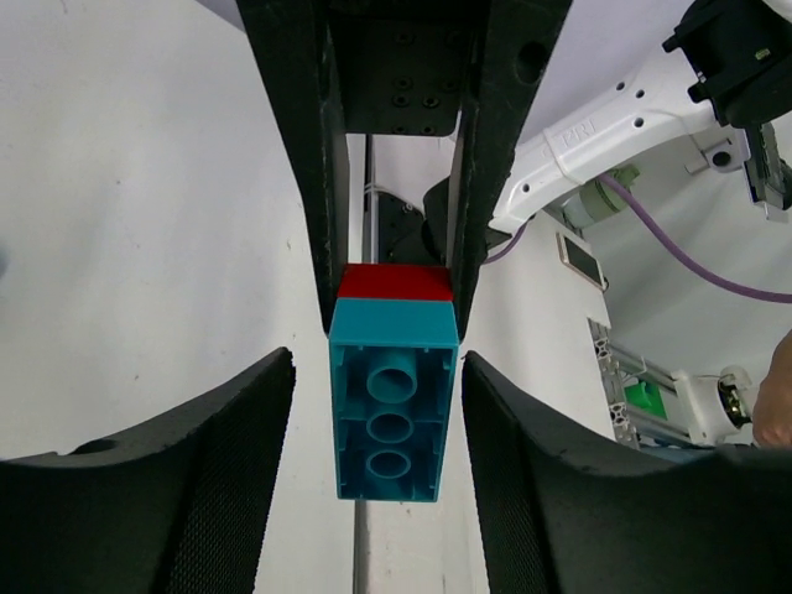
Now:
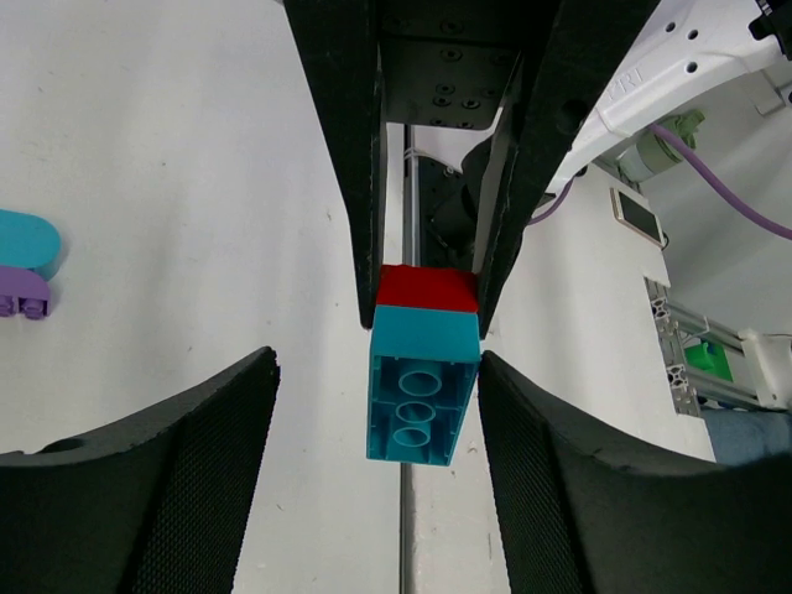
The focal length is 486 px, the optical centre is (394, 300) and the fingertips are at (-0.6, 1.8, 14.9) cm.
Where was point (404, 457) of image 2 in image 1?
[380, 493]
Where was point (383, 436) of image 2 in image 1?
[352, 467]
